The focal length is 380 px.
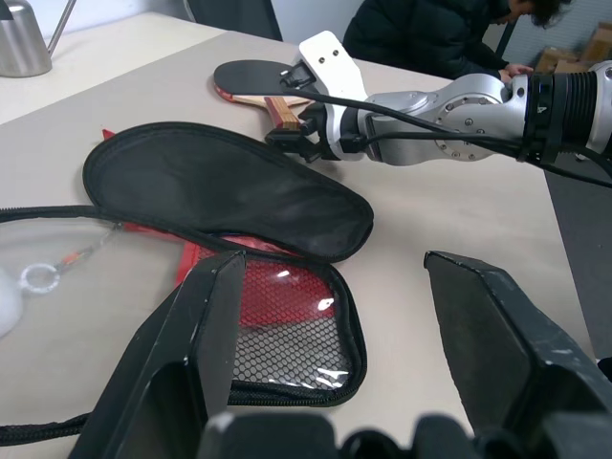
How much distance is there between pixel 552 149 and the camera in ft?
0.854

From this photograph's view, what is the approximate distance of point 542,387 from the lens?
0.061 metres

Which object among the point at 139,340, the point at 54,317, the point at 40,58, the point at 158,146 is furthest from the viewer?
the point at 40,58

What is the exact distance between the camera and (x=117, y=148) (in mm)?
373

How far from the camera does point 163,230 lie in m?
0.290

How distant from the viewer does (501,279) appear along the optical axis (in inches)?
2.94

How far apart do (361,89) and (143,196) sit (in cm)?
21.7

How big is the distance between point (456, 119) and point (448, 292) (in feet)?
0.759

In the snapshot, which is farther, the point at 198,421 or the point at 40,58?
the point at 40,58

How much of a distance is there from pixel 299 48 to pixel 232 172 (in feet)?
0.428

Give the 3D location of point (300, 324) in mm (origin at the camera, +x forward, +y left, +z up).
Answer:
(255, 3, -63)

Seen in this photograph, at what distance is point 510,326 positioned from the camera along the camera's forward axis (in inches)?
2.54

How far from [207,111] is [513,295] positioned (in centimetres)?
47.4

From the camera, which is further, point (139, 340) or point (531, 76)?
point (531, 76)

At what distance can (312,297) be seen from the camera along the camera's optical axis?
0.897 feet

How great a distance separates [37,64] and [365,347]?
0.592m

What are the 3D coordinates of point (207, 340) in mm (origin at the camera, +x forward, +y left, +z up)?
(66, 17, -19)

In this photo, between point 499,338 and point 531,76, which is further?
point 531,76

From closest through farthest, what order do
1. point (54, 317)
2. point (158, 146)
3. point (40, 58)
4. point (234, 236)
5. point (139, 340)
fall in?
point (139, 340)
point (54, 317)
point (234, 236)
point (158, 146)
point (40, 58)

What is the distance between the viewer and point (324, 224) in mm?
327

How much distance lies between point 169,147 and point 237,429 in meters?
0.381

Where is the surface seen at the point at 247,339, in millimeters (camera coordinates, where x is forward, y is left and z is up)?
(234, 36, -67)

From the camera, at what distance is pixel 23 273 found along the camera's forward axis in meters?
0.260
